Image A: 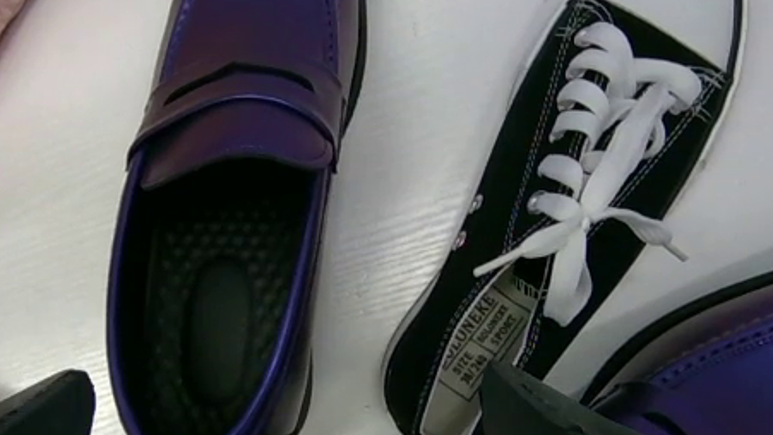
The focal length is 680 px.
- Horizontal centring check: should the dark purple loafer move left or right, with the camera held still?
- Right.
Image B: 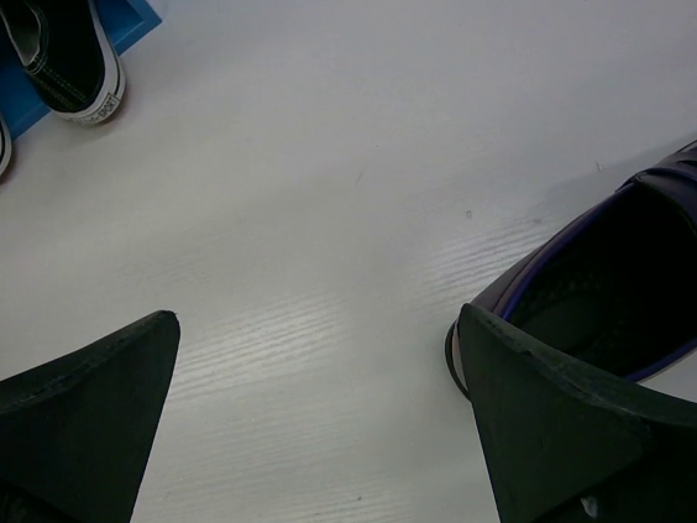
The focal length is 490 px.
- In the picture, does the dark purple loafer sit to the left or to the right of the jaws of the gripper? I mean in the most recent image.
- Right.
